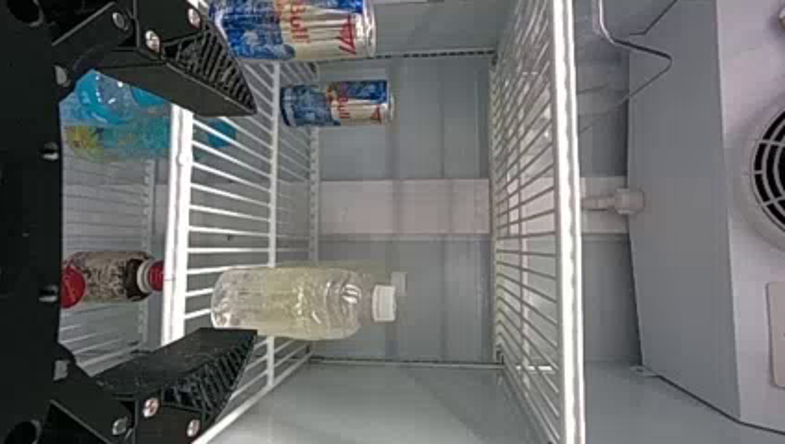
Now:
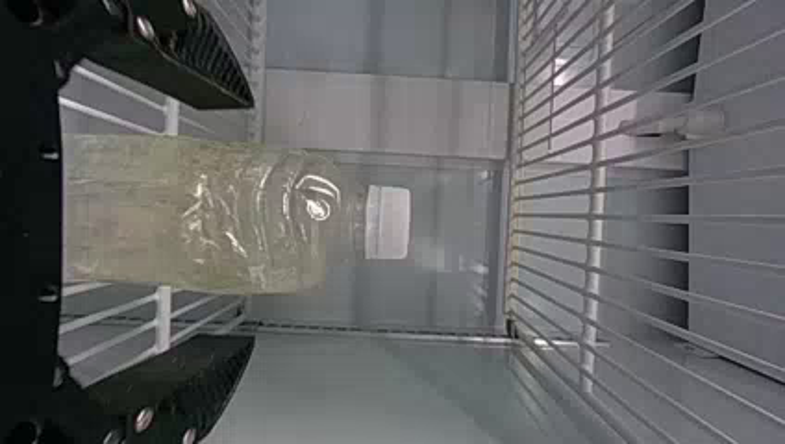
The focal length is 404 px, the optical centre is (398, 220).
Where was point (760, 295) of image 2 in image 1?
[672, 328]
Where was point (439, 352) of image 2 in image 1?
[444, 375]
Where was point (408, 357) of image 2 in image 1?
[421, 378]
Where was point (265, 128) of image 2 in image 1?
[321, 221]
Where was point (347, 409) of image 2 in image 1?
[376, 406]
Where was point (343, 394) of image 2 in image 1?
[375, 399]
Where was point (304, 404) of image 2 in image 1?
[351, 404]
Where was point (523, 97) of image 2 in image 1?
[497, 189]
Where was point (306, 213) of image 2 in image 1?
[346, 302]
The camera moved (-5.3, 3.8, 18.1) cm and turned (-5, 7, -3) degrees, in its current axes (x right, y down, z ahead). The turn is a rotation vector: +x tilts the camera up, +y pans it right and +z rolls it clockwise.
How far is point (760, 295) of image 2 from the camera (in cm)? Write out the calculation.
Match in image 1: (672, 328)
Lens distortion: small
Without the rotation = (672, 328) rotated by (5, -7, 3) degrees = (596, 297)
Shift in x = 596 - 760 = -164 px
Pixels from centre = 596 - 398 = 198 px
Depth = (focal length * move right - pixels from centre * move ahead) / shift = (404 * (-5.3) - 198 * 18.1) / (-164) = (-2141.2 - 3583.8) / (-164) = -5725 / (-164) = 34.9 cm
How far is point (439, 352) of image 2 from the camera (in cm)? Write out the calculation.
Match in image 1: (444, 375)
Lens distortion: small
Without the rotation = (444, 375) rotated by (5, -7, 3) degrees = (387, 336)
Shift in x = 387 - 439 = -52 px
Pixels from centre = 387 - 398 = -11 px
Depth = (focal length * move right - pixels from centre * move ahead) / shift = (404 * (-5.3) - (-11) * 18.1) / (-52) = (-2141.2 - (-199.1)) / (-52) = -1942.1 / (-52) = 37.3 cm
